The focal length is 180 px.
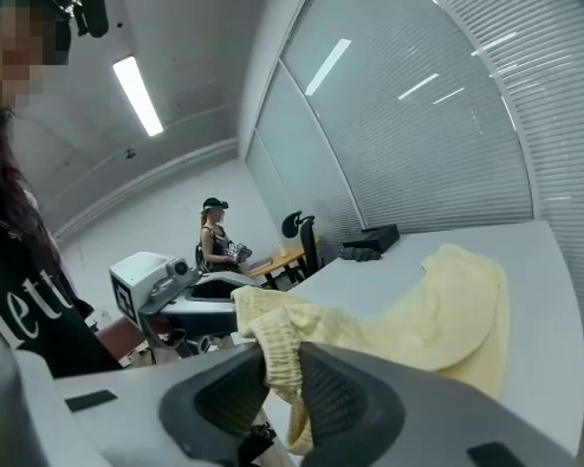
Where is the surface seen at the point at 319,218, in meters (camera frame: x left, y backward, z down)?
(-0.296, -1.898, -0.165)

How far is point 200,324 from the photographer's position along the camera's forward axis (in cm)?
14.8

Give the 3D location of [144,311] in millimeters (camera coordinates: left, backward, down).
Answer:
(160, -149, 81)

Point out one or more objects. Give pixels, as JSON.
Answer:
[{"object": "person", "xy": [215, 233]}]

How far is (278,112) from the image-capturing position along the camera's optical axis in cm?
163.1

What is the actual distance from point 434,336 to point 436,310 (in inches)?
3.18

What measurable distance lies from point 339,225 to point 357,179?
51.9 centimetres

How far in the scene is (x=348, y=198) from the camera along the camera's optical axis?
4.564 feet

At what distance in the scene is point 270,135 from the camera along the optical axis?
1973 millimetres

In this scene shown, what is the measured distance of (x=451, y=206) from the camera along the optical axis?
0.732 m

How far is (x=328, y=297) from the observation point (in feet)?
2.168

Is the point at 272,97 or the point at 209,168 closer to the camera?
the point at 272,97

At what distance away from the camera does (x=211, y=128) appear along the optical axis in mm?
2951

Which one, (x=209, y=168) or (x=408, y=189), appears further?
(x=209, y=168)

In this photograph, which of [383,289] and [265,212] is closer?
[383,289]

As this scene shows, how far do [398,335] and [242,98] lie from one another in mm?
2800

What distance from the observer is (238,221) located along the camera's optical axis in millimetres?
3131

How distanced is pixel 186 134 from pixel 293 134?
7.982 ft
